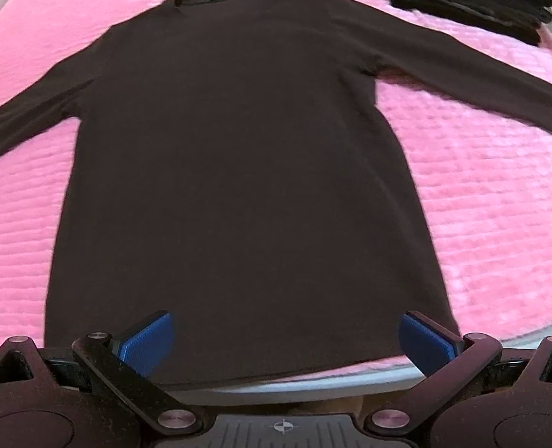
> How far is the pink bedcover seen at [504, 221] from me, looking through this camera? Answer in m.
Close to 0.382 m.
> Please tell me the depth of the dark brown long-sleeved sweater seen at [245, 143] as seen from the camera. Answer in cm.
The dark brown long-sleeved sweater seen at [245, 143] sits about 43.2 cm away.
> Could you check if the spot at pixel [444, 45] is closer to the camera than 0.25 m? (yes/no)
No.
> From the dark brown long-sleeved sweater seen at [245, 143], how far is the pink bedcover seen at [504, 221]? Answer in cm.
The distance is about 34.0 cm.
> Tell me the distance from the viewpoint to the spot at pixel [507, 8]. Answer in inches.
18.8 in or so.
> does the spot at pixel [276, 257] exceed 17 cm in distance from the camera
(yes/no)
Yes.
